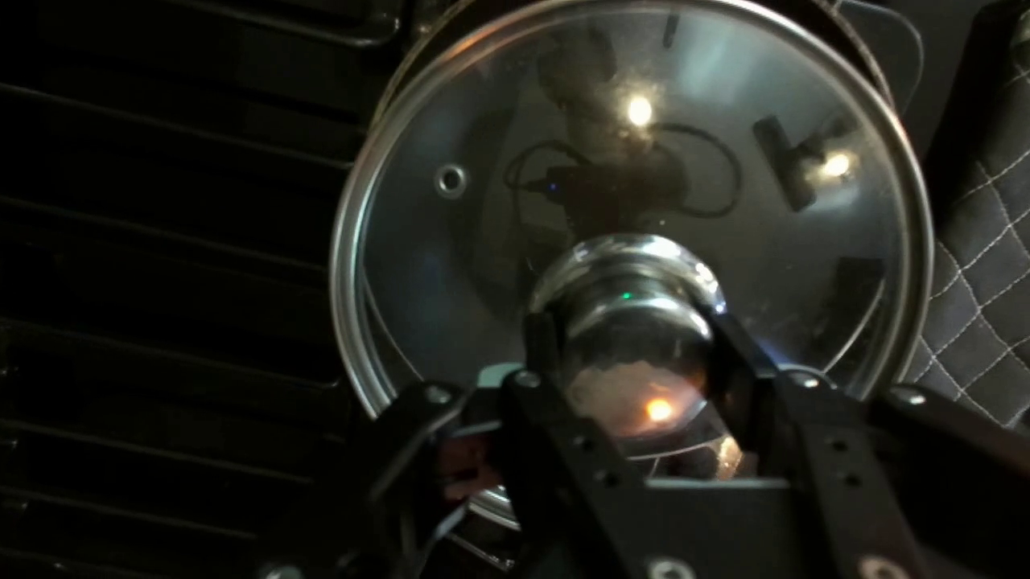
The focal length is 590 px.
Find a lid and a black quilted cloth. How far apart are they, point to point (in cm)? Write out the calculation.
Lid: at (666, 119), depth ≈ 16.7 cm
Black quilted cloth: at (970, 363), depth ≈ 32.2 cm
Gap across the image ≈ 22.2 cm
Depth gap = 32.2 - 16.7 = 15.5 cm
Total distance = sqrt(gap across the image^2 + depth gap^2) = sqrt(22.2^2 + 15.5^2) = 27.1 cm
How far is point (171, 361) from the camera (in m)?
0.296
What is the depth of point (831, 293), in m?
0.188
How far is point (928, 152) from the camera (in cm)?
29.7
